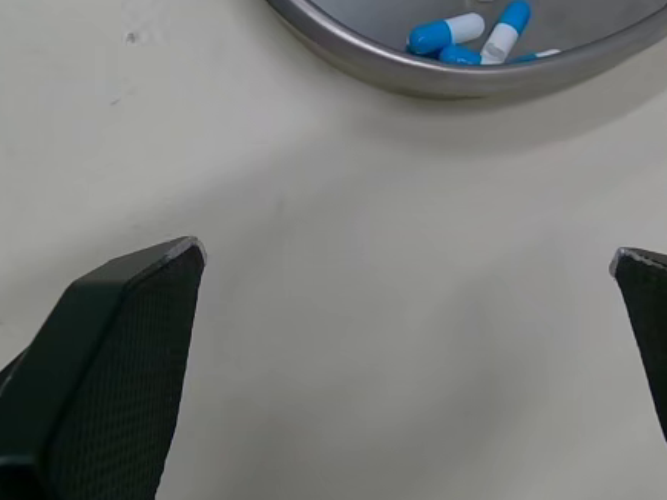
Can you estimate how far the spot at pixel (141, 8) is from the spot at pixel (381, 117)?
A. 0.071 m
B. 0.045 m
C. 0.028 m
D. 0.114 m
A. 0.071 m
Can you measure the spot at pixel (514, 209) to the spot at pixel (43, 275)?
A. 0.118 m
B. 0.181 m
A. 0.118 m
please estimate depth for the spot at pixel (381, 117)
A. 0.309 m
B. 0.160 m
B. 0.160 m
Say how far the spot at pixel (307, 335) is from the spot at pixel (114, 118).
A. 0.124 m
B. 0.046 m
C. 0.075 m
C. 0.075 m
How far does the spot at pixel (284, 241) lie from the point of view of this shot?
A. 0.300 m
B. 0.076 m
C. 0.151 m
C. 0.151 m
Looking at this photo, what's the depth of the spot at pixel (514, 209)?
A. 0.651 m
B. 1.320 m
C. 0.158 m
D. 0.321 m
C. 0.158 m
